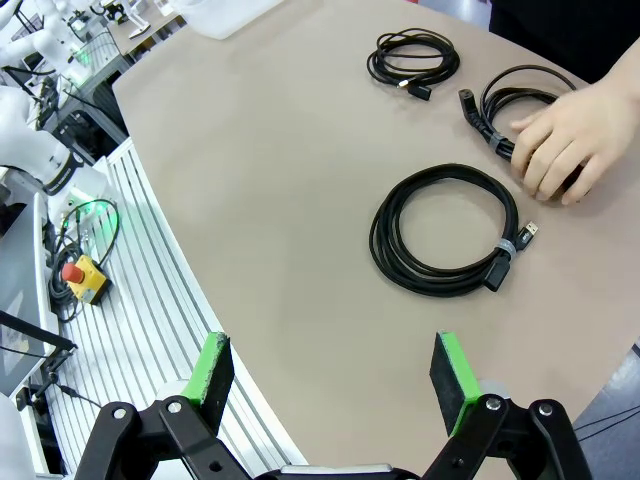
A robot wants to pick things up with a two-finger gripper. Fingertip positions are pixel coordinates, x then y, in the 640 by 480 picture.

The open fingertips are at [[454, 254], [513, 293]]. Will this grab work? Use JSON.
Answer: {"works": true}

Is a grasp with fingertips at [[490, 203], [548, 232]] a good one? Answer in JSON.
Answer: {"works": false, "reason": "slips"}

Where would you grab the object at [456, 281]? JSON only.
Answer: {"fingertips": [[449, 260], [462, 306]]}

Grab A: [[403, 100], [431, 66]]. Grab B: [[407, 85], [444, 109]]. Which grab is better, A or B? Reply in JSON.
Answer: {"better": "A", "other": "off_balance"}

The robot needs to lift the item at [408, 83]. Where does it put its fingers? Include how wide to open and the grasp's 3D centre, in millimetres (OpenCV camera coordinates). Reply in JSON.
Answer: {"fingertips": [[414, 67], [448, 88]], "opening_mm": 73, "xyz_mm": [157, -245, 466]}

